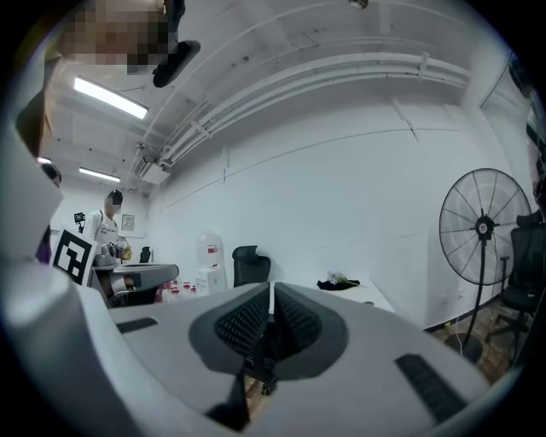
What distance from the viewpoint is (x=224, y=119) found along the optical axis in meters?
1.369

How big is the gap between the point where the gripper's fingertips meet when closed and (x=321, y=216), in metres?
1.120

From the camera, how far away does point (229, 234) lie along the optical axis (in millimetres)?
1589

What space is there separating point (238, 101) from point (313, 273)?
2.052 m

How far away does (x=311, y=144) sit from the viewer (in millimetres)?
1273

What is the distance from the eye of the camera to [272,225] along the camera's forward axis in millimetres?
1337

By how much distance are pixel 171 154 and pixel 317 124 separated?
239.6cm

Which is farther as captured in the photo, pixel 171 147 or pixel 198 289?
pixel 171 147

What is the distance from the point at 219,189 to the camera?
1.786 m

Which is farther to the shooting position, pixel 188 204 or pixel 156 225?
pixel 156 225

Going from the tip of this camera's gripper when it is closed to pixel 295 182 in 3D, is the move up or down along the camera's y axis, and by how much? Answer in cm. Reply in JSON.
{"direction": "up", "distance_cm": 40.9}

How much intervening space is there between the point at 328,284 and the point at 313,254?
305mm

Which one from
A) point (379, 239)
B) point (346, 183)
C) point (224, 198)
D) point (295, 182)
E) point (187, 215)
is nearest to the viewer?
point (379, 239)

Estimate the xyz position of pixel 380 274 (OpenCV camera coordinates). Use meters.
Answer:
(0.899, 0.486, 0.832)

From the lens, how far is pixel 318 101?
1320mm

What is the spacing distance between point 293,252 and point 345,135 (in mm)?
1337

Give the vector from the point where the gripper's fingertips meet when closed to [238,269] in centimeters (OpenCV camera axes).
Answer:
(-38.1, 52.9, 121.7)

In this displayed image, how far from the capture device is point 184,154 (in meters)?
1.905

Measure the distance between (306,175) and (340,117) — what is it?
33.93 inches

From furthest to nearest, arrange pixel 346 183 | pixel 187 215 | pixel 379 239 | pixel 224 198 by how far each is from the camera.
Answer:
pixel 187 215 > pixel 224 198 > pixel 346 183 > pixel 379 239

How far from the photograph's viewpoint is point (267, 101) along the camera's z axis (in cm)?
120.7

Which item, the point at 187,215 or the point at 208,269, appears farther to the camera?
the point at 187,215

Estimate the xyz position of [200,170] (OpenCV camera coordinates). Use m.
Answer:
(-1.389, -0.873, 2.143)

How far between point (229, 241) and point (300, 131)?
64.18 inches

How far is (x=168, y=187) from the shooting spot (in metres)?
2.786

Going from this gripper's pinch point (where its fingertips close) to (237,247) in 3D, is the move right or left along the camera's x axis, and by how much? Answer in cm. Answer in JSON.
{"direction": "left", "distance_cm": 39.3}

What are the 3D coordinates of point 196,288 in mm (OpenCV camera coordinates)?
(-985, 916, 1367)
